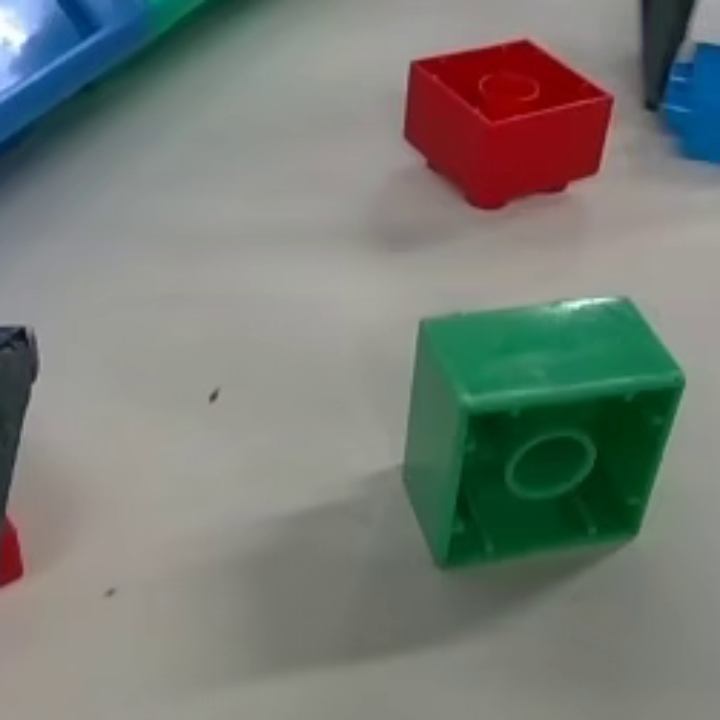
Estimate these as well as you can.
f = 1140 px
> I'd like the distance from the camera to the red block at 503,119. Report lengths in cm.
22.8 cm
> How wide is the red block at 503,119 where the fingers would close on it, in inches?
1.7 in
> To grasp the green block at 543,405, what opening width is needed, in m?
0.037 m
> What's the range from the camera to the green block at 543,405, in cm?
15.2 cm
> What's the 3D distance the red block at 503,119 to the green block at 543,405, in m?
0.092 m
